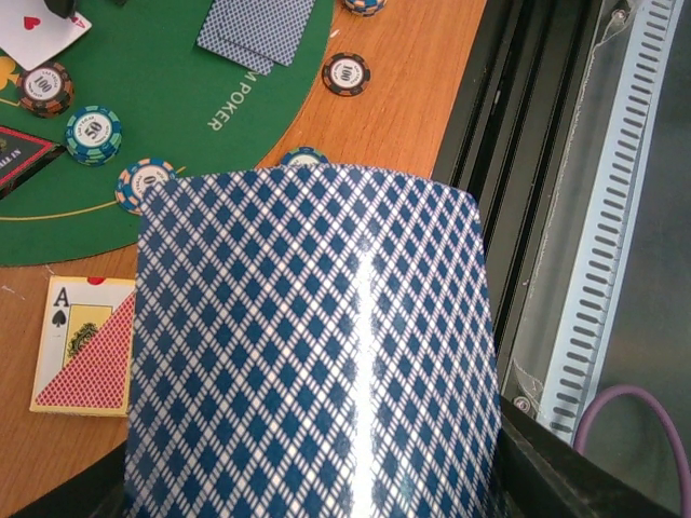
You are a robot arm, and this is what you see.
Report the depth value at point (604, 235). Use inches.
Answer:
approx. 13.6 inches
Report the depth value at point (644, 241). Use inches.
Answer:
approx. 13.7 inches
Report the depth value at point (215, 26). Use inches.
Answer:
approx. 13.5 inches
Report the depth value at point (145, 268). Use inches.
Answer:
approx. 2.7 inches
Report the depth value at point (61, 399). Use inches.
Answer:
approx. 11.0 inches
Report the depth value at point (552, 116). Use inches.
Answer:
approx. 14.4 inches
